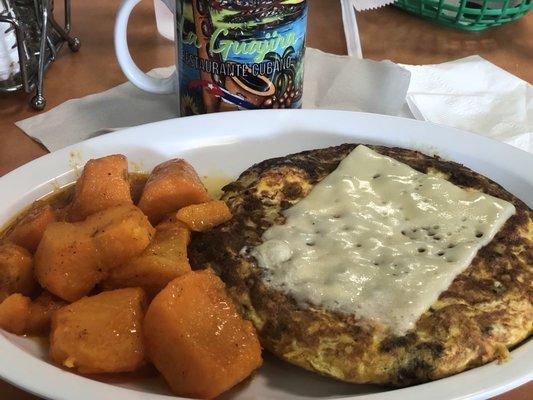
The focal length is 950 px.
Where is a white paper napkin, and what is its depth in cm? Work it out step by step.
Position in the image: (152, 108)
Edge pixels: (17, 123), (407, 78)
Size in pixels = √((407 - 17)² + (123 - 78)²) = 393 px
Actual size ≈ 23.6 cm
Distance = focal length · actual size / size in pixels = 950 · 23.6 / 393 = 57.0 cm
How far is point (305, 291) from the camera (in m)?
0.382
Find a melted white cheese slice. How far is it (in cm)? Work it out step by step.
Position in the image: (379, 239)
Edge pixels: (259, 263), (513, 213)
Size in pixels = √((513 - 259)² + (263 - 213)²) = 259 px
Actual size ≈ 10.9 cm
Distance = focal length · actual size / size in pixels = 950 · 10.9 / 259 = 40.0 cm
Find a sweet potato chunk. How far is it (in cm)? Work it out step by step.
Position in the image: (100, 332)
Edge pixels: (50, 353), (143, 314)
Size in pixels = √((143 - 50)² + (353 - 314)²) = 101 px
Actual size ≈ 3.9 cm
Distance = focal length · actual size / size in pixels = 950 · 3.9 / 101 = 36.7 cm
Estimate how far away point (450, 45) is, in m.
0.671
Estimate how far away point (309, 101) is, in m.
0.580
